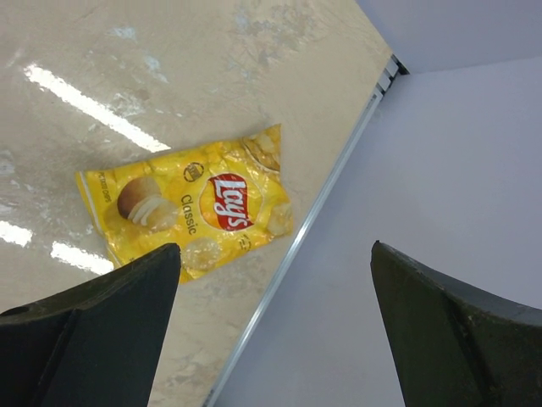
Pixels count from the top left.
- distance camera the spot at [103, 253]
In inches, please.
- 14.8 in
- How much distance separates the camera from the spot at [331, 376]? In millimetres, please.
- 423 mm
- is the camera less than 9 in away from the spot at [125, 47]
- No
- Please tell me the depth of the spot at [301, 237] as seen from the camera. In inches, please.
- 21.3 in
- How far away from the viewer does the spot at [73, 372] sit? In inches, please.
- 2.9 in
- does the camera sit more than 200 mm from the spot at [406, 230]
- Yes
